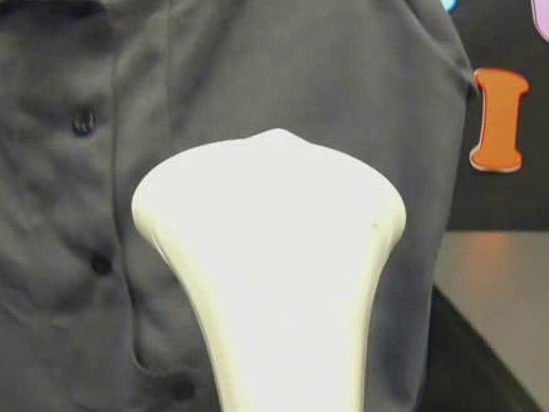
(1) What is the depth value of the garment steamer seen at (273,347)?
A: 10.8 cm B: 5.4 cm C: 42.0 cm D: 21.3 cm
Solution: A: 10.8 cm
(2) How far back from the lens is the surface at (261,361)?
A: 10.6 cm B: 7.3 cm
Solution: A: 10.6 cm
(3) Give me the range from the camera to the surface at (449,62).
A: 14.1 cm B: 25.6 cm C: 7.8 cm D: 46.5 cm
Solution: B: 25.6 cm
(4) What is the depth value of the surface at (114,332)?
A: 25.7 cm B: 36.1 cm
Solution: A: 25.7 cm
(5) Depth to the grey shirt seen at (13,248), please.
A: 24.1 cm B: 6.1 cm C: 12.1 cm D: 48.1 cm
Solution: A: 24.1 cm
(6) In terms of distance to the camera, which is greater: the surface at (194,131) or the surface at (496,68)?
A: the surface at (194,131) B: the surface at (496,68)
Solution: B: the surface at (496,68)
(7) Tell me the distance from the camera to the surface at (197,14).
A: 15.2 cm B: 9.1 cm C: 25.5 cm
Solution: C: 25.5 cm
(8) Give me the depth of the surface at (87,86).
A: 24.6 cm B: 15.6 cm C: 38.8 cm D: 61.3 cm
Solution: A: 24.6 cm
